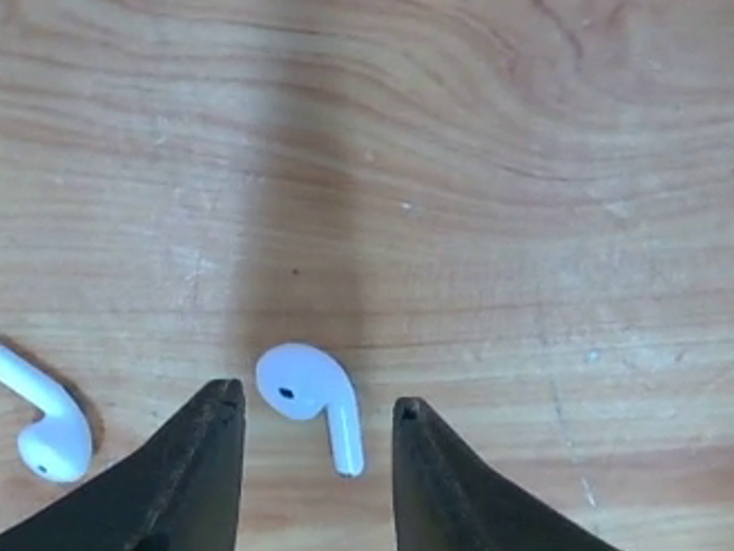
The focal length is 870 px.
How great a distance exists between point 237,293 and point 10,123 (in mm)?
55

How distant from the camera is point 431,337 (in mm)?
179

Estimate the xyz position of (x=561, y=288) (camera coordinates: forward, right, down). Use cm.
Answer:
(17.6, 3.8, 0.3)

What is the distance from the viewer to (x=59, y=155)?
6.58 inches

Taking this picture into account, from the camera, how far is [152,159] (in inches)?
6.61

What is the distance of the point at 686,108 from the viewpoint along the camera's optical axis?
0.547 feet

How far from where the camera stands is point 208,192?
17.0 centimetres

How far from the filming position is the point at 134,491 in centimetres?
9.4

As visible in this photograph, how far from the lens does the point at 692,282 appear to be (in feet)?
0.578

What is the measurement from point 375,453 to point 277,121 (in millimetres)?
73

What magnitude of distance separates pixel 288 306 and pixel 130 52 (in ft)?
0.190

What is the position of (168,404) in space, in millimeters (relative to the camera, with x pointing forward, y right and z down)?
(182, -42, 28)

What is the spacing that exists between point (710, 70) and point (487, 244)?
0.051 metres

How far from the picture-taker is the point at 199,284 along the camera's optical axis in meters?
0.175

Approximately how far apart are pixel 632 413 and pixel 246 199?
0.091m

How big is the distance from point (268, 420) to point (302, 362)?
0.016m

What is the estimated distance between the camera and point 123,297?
176 mm

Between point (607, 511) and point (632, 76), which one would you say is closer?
point (632, 76)

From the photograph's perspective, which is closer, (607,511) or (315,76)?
(315,76)

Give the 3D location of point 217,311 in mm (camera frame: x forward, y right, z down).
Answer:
(177, -31, 7)
